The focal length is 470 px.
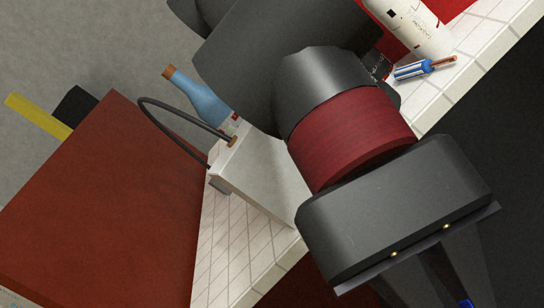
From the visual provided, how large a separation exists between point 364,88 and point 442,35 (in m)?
0.48

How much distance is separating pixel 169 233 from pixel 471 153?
1252 millimetres

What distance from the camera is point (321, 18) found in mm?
291

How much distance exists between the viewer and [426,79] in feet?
2.35

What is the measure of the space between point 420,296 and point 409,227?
0.121ft

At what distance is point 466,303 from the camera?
26.3 centimetres

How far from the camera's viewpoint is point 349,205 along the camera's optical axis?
270 mm

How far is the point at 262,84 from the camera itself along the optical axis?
306mm

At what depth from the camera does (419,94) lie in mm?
707

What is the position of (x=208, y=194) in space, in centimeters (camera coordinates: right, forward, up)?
(-17.6, 130.8, -11.3)

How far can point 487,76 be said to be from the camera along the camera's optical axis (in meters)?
2.04

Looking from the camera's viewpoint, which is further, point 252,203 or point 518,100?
point 518,100

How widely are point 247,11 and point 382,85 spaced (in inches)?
18.76

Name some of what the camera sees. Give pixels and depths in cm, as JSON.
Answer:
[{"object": "screwdriver", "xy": [420, 68], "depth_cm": 71.5}]

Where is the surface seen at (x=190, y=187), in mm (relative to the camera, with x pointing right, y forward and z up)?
(-237, 1380, -96)

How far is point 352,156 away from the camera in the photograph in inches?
10.55

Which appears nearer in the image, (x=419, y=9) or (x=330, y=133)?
(x=330, y=133)

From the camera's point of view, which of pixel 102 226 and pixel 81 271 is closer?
pixel 81 271
